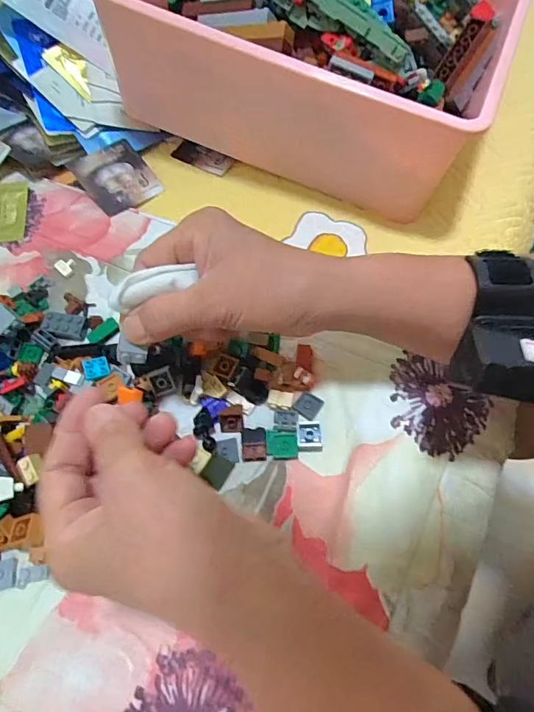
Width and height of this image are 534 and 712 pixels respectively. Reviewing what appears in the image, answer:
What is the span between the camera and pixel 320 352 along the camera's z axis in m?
0.322

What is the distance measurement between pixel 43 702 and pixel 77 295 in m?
0.258

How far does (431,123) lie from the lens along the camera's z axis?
0.297 meters

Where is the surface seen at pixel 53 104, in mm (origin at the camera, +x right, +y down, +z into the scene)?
(-187, -220, 398)

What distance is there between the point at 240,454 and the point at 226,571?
0.459ft

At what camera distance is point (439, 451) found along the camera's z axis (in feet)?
0.974

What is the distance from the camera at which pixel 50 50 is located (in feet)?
1.324

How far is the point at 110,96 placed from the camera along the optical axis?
41.6cm

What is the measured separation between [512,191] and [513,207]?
0.017m

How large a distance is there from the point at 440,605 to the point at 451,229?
0.284 metres

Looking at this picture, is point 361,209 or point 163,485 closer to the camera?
point 163,485

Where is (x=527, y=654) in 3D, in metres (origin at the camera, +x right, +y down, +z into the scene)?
(0.309, 0.354, 0.541)

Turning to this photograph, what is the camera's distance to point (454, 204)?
1.310ft

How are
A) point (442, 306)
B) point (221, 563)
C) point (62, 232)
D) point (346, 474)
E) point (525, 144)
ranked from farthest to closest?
1. point (525, 144)
2. point (62, 232)
3. point (346, 474)
4. point (442, 306)
5. point (221, 563)

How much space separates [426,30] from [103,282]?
1.047ft

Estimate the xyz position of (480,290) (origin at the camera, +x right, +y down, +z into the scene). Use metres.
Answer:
(0.114, -0.035, 0.244)

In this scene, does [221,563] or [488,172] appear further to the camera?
[488,172]

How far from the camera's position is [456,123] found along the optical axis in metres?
0.293

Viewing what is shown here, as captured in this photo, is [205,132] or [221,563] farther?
[205,132]

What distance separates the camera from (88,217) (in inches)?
15.18

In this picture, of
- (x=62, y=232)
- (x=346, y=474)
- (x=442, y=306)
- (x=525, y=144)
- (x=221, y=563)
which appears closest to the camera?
(x=221, y=563)

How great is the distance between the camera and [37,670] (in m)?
0.245

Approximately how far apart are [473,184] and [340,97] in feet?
0.542
